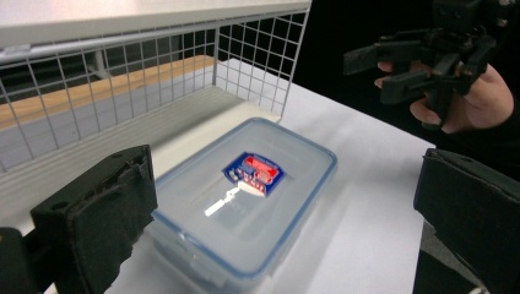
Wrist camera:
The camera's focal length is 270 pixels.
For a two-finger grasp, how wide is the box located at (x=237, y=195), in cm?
12 centimetres
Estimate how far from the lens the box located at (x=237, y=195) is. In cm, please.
23 centimetres
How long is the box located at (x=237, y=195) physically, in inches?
8 inches
